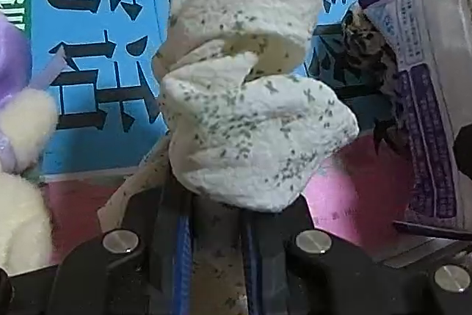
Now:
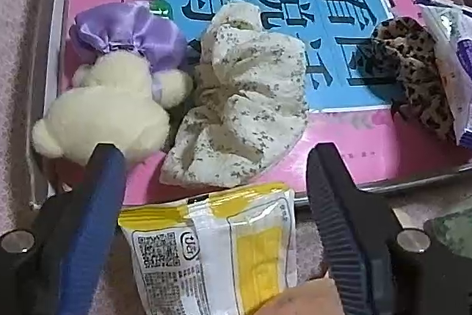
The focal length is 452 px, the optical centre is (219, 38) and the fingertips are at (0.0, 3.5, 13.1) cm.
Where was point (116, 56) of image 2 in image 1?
out of view
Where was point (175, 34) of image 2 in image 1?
[3, 41]
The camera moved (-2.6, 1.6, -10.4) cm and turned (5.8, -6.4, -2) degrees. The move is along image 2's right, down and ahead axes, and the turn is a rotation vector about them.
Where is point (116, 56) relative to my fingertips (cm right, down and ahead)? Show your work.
Match in image 1: out of view, so can't triangulate
Depth ≈ 21.7 cm
Right of the camera = (x − centre x) × depth ÷ focal length = (116 − 219) × 21.7 ÷ 452 = -4.9 cm
Down from the camera = (y − centre y) × depth ÷ focal length = (56 − 38) × 21.7 ÷ 452 = 0.9 cm
Offset = (right, down, depth) − fingertips = (-4.9, 0.9, 21.7) − (0.0, 3.5, 13.1) = (-4.9, -2.6, 8.6) cm
Is that point where the fingertips would close? no
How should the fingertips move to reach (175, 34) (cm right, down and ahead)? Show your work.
Match in image 1: (3, 41)
Lens distortion: large, but it has little effect on this depth
Without the rotation = (3, 41) rotated by (-5.8, 6.4, 2) degrees = (61, 79)
Shift in x = 61 − 175 = -114 px
Pixels from centre = 61 − 219 = -158 px
Depth = (focal length × move right − pixels from centre × move ahead) ÷ shift = (452 × (-2.6) − (-158) × (-10.4)) ÷ (-114) = (-1175.2 − 1643.2) ÷ (-114) = -2818.4 ÷ (-114) = 24.7 cm
Right of the camera = (x − centre x) × depth ÷ focal length = (175 − 219) × 24.7 ÷ 452 = -2.4 cm
Down from the camera = (y − centre y) × depth ÷ focal length = (34 − 38) × 24.7 ÷ 452 = -0.2 cm
Offset = (right, down, depth) − fingertips = (-2.4, -0.2, 24.7) − (0.0, 3.5, 13.1) = (-2.4, -3.7, 11.6) cm
Is that point where the fingertips would close? no
